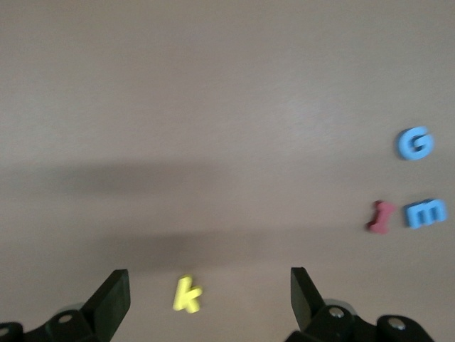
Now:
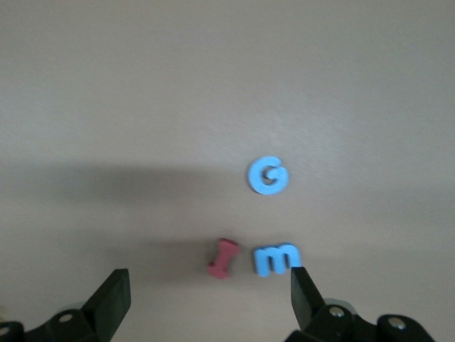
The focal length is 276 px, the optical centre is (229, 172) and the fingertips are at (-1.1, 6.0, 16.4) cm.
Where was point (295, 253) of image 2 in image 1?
[443, 206]
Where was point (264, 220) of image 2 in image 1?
[412, 182]
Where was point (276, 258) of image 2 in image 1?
[426, 212]
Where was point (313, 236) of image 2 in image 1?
out of view
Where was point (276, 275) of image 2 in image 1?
[426, 226]
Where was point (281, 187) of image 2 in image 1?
[429, 151]
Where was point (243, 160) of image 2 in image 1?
[391, 133]
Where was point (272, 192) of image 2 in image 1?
[421, 156]
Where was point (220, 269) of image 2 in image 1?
[381, 226]
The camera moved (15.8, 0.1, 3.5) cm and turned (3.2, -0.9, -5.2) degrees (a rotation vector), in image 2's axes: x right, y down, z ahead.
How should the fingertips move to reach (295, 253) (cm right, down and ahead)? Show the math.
Same point in image 1: (443, 206)
Lens distortion: small
Without the rotation = (443, 206) rotated by (-3.2, 0.9, 5.2) degrees = (448, 242)
Parallax in x = 448 - 295 = 153 px
Pixels from centre = 448 - 229 = 219 px
Depth = (focal length * move right - pixels from centre * move ahead) / parallax = (276 * 15.8 - 219 * 3.5) / 153 = (4360.8 - 766.5) / 153 = 3594.3 / 153 = 23.5 cm
Right of the camera = (x - centre x) * depth / focal length = (295 - 229) * 23.5 / 276 = 5.6 cm
Down from the camera = (y - centre y) * depth / focal length = (253 - 172) * 23.5 / 276 = 6.9 cm
From the fingertips = (right, down, depth) - fingertips = (5.6, 6.9, 23.5) - (-1.1, 6.0, 16.4) = (6.7, 0.9, 7.1) cm
Between the fingers? no
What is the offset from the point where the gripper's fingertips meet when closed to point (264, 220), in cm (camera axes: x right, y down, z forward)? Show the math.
Same point in image 1: (412, 182)
Lens distortion: small
Without the rotation = (412, 182) rotated by (-3.2, 0.9, 5.2) degrees = (417, 215)
Parallax in x = 417 - 264 = 153 px
Pixels from centre = 417 - 229 = 188 px
Depth = (focal length * move right - pixels from centre * move ahead) / parallax = (276 * 15.8 - 188 * 3.5) / 153 = (4360.8 - 658) / 153 = 3702.8 / 153 = 24.2 cm
Right of the camera = (x - centre x) * depth / focal length = (264 - 229) * 24.2 / 276 = 3.1 cm
Down from the camera = (y - centre y) * depth / focal length = (220 - 172) * 24.2 / 276 = 4.2 cm
From the fingertips = (right, down, depth) - fingertips = (3.1, 4.2, 24.2) - (-1.1, 6.0, 16.4) = (4.2, -1.8, 7.8) cm
Between the fingers? no
